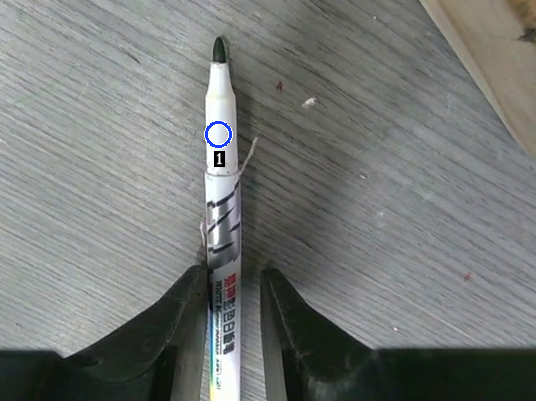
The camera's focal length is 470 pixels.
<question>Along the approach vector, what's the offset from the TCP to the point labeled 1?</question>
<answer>0.6 inches</answer>
